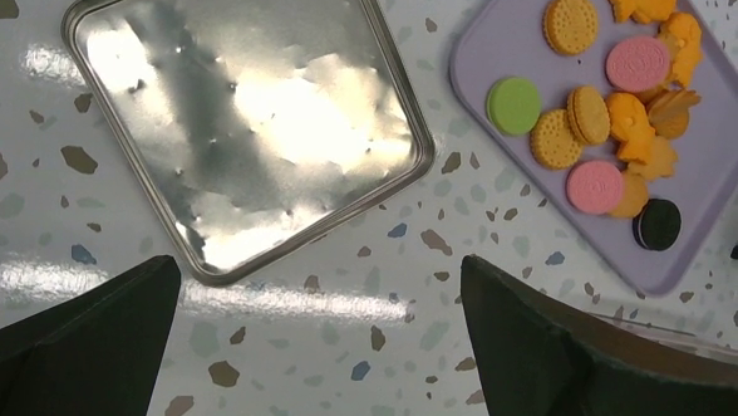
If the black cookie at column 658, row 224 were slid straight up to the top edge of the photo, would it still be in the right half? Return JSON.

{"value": "yes"}

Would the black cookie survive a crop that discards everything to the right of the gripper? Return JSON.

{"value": "no"}

